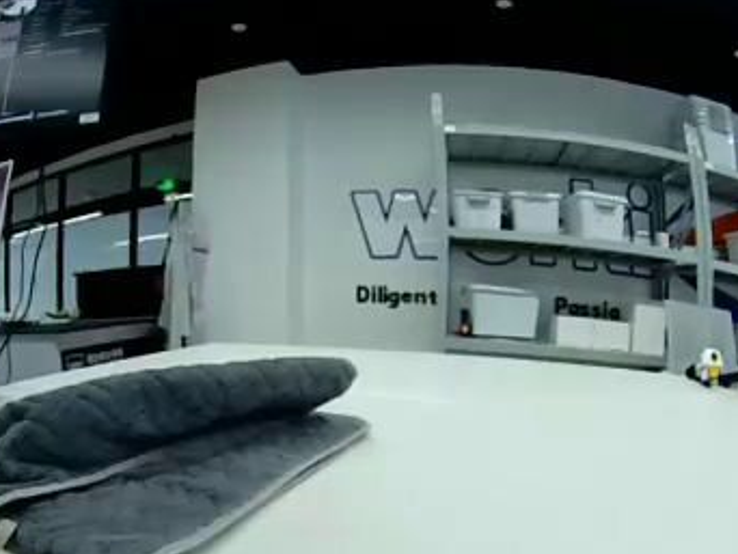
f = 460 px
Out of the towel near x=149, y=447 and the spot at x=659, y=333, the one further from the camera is the spot at x=659, y=333.
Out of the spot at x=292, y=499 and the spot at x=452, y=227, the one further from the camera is the spot at x=452, y=227.
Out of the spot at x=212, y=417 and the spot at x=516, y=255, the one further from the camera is the spot at x=516, y=255.
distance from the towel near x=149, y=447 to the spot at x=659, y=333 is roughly two hundred sixty-seven centimetres
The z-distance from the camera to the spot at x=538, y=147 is two hundred forty-nine centimetres.
